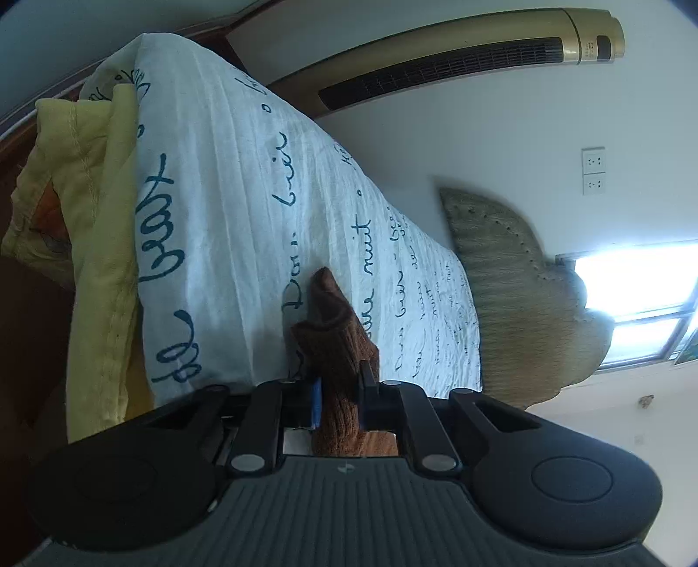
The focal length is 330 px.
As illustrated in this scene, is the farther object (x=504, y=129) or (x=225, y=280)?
(x=504, y=129)

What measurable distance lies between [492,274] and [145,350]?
48.43 inches

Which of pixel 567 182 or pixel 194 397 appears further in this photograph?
pixel 567 182

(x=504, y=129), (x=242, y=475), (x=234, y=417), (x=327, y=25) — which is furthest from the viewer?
(x=504, y=129)

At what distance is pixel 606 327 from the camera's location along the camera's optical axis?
1210 mm

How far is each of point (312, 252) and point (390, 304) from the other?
0.121 meters

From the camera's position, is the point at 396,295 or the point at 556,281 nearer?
the point at 396,295

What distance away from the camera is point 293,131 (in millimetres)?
140

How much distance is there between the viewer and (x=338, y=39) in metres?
0.666

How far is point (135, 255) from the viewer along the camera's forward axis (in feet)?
0.283

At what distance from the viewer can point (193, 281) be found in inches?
3.59

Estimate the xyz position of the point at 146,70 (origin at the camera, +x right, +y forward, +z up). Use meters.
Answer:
(-0.078, 0.088, 0.088)

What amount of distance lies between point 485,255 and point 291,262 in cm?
109.0

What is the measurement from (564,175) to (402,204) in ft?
1.853

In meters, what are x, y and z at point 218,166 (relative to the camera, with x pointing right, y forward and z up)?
(-0.042, 0.097, 0.042)

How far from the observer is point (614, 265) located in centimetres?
103.7

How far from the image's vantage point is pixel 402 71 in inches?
20.48

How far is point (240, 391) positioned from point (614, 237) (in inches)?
53.27

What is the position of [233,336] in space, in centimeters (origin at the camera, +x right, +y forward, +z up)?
(-3.6, 10.2, -1.4)

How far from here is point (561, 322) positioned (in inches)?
49.24

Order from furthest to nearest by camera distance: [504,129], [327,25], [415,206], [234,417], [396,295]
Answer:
[415,206]
[504,129]
[327,25]
[396,295]
[234,417]

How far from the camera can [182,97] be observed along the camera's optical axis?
0.289ft

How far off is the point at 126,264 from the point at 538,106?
0.979 metres
